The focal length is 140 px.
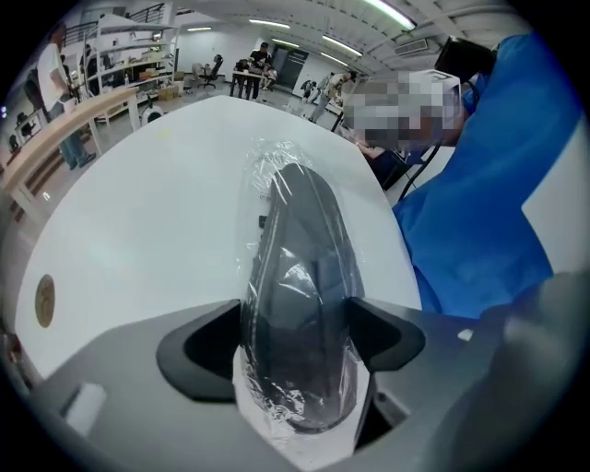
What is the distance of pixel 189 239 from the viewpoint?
132mm

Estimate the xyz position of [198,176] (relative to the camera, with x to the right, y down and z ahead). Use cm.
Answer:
(-14.1, -8.5, 17.7)

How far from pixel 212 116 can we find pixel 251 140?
17.6 centimetres

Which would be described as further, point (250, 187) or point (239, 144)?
point (239, 144)

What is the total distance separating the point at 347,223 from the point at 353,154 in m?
0.390

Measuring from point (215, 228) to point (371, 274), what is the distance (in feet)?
0.763

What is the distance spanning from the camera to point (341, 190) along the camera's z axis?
0.945 ft

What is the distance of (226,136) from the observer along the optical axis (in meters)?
0.253

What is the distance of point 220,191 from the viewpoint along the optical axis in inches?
7.01

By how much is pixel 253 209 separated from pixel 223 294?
11.0 cm

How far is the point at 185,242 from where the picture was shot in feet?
0.421

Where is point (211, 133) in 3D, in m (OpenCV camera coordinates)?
(-0.181, -0.224, 0.244)

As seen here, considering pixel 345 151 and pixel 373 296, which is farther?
pixel 345 151

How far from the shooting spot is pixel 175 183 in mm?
157

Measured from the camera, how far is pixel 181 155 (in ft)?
0.606

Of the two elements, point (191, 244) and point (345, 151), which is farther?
point (345, 151)

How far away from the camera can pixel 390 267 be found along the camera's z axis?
0.732 ft

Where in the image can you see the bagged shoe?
(300, 250)
